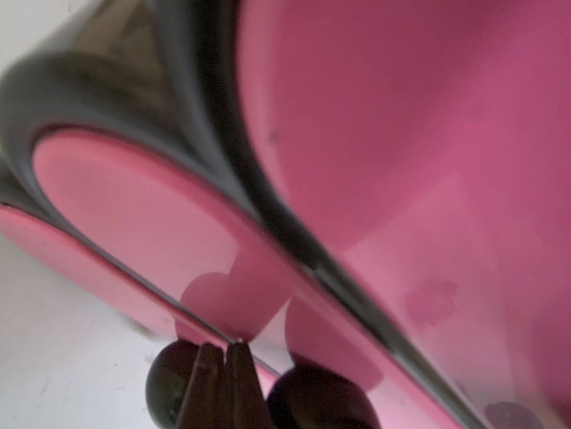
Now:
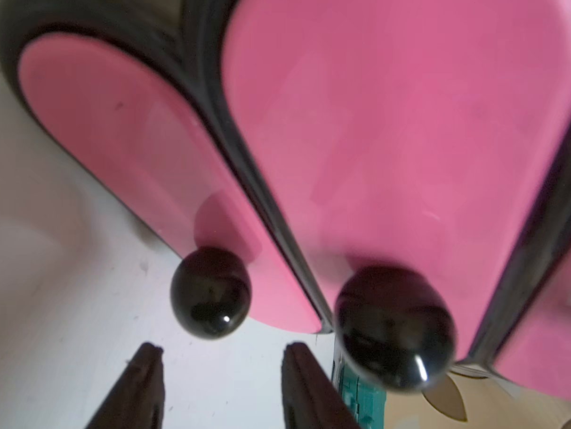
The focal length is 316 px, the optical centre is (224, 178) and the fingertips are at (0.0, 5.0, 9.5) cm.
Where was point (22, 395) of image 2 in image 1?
out of view
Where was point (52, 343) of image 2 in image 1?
out of view
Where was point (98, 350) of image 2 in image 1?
out of view
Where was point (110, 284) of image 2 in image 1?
[112, 379]
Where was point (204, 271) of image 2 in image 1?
[174, 367]
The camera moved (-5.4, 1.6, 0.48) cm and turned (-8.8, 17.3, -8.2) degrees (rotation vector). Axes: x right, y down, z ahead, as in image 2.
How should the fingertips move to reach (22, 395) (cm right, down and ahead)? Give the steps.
Same point in image 1: out of view, so can't triangulate
Depth by eye ≈ 9.2 cm
Right of the camera ≈ -5.9 cm
Down from the camera ≈ 6.0 cm
From the fingertips = (right, down, depth) - fingertips = (-5.9, 6.0, 9.2) - (0.0, 5.0, 9.5) = (-5.9, 1.0, -0.3) cm
Would the fingertips close on that exact spot? no
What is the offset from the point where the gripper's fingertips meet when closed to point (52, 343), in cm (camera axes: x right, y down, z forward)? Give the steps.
Same point in image 1: out of view, so can't triangulate
Depth by eye ≈ 10.0 cm
Right of the camera ≈ -5.5 cm
Down from the camera ≈ 4.9 cm
From the fingertips = (right, down, depth) - fingertips = (-5.5, 4.9, 10.0) - (0.0, 5.0, 9.5) = (-5.5, -0.1, 0.5) cm
Would the fingertips close on that exact spot? no
